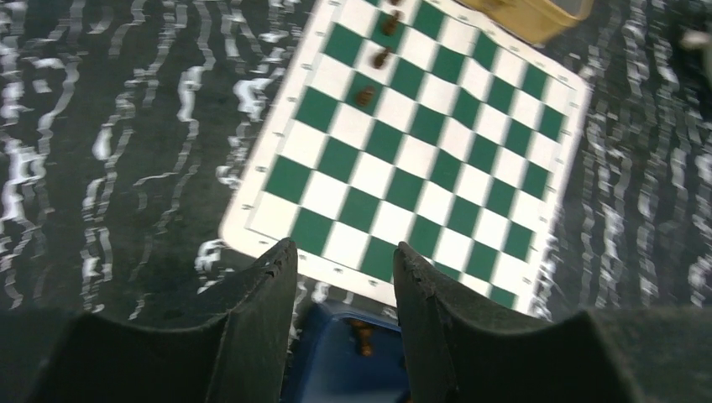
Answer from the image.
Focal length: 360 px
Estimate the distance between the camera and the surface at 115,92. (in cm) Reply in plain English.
I'd say 30.6 centimetres.
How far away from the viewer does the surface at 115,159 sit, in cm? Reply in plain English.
Somewhere near 30.2 centimetres.
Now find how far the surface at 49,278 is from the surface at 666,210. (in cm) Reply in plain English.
About 68.0 centimetres.
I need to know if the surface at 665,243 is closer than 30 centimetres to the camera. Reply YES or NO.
NO.
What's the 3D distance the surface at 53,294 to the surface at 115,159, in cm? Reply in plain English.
Around 11.7 centimetres.
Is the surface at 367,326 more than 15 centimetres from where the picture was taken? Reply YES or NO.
YES.
